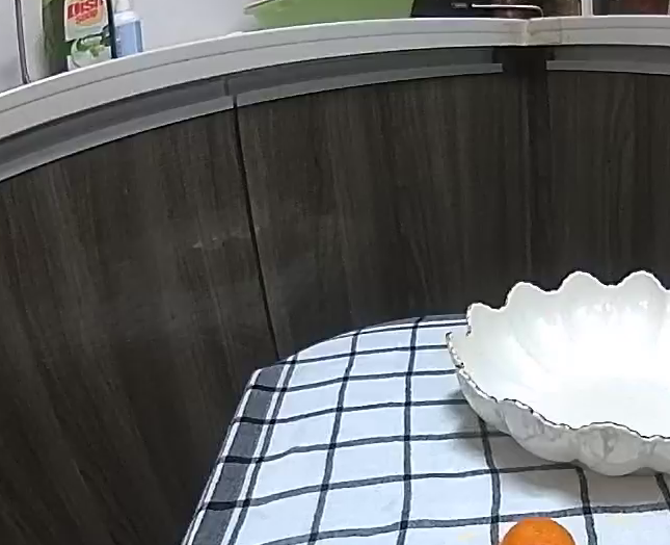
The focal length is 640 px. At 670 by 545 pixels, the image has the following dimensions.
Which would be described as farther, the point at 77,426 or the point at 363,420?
the point at 77,426

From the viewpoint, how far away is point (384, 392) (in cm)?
56.9

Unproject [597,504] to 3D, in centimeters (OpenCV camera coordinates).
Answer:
(17.2, 15.1, 37.5)

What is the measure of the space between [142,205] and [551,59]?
569 mm

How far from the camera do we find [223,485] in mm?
469

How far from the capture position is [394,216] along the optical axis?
804 mm

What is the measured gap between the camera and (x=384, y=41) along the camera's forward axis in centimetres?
71.7

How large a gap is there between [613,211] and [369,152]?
0.340 metres

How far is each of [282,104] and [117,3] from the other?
1.783 feet

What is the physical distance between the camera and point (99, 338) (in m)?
0.612

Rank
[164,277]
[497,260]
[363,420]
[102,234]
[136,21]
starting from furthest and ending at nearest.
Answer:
[136,21] → [497,260] → [164,277] → [102,234] → [363,420]

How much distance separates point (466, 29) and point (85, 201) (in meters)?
0.496

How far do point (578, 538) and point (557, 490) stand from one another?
0.052 meters

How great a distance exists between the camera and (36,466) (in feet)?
1.911

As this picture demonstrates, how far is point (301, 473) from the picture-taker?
46.9cm

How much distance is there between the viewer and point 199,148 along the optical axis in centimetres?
64.4

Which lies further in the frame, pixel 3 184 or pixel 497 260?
pixel 497 260

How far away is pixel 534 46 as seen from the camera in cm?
85.4

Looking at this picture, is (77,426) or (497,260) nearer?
(77,426)

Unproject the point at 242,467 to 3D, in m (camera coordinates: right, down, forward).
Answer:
(-0.077, 0.149, 0.489)

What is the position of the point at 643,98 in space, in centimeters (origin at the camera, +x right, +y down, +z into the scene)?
(36.6, -24.0, 72.6)

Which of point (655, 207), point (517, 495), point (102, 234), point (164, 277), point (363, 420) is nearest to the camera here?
point (517, 495)

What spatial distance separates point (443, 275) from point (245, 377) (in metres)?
0.311
